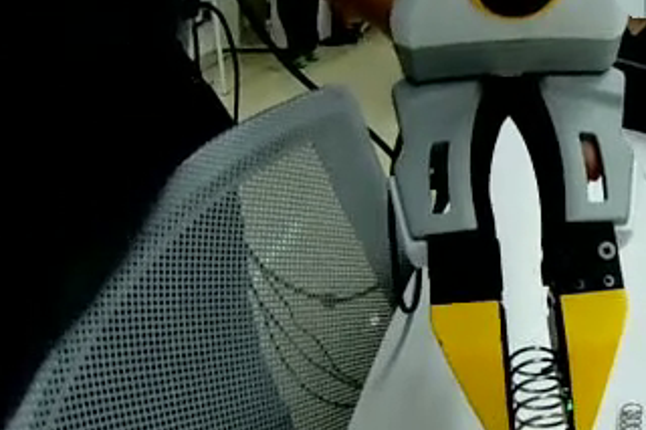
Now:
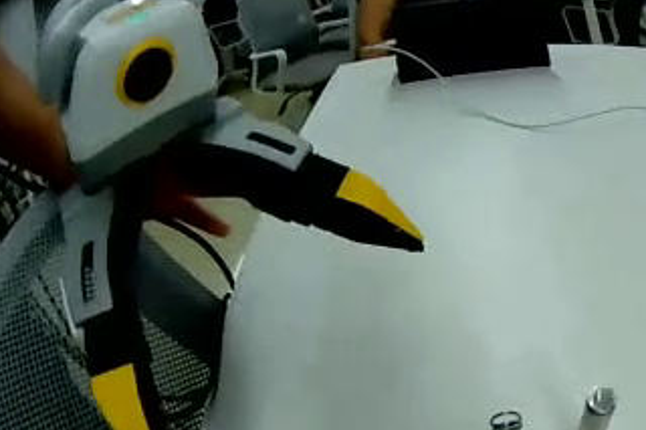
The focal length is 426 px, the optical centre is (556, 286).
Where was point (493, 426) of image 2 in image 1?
[622, 412]
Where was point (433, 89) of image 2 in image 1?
hidden
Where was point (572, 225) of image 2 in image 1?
out of view
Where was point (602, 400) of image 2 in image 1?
out of view
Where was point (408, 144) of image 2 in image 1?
hidden
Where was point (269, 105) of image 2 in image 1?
hidden
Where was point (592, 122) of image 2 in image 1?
out of view
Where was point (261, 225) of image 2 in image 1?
hidden
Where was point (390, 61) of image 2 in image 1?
hidden
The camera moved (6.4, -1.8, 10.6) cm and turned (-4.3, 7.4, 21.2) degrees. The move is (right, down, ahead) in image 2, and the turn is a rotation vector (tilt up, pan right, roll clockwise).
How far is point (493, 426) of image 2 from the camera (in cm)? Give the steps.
Match in image 1: (622, 412)
Lens distortion: too large to triangulate
Depth ≈ 19.3 cm
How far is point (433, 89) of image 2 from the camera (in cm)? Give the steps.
Match in image 1: hidden, so can't triangulate
Depth ≈ 49.9 cm
